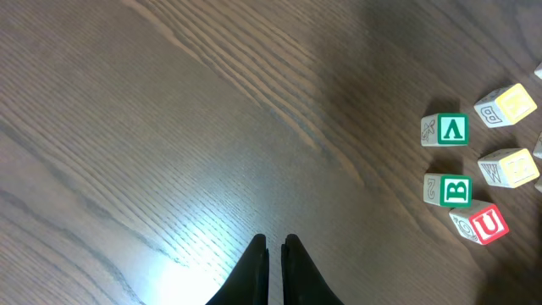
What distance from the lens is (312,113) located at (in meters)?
0.296

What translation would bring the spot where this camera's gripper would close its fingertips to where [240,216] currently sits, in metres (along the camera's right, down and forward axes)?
(-0.034, 0.034, 0.199)

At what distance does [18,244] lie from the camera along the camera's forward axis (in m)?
0.297

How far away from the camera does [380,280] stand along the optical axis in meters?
0.290

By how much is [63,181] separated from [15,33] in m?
0.173

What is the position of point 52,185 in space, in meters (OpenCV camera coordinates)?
(-0.241, 0.036, 0.298)

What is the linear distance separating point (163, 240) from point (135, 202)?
0.167 feet

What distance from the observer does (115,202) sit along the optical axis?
297mm

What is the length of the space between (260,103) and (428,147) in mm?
187

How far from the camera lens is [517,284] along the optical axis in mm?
288

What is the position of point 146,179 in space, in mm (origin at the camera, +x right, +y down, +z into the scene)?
(-137, 28, 297)

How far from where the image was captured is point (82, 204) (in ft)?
0.975

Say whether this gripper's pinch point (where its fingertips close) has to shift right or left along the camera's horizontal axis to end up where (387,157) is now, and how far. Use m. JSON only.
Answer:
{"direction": "right", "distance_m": 0.123}

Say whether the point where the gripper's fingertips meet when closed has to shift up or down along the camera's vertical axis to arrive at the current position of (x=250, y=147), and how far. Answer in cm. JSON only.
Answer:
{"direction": "up", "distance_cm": 3.9}

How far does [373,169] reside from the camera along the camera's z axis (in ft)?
0.962

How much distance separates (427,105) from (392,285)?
19.6 centimetres

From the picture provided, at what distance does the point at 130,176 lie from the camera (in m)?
0.297

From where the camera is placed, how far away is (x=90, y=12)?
0.302 metres

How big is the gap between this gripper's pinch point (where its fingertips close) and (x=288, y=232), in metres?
0.205

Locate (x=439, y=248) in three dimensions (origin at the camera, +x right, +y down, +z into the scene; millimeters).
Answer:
(177, 102, 290)

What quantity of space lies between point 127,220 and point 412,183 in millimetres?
309

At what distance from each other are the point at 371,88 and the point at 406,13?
0.092 meters
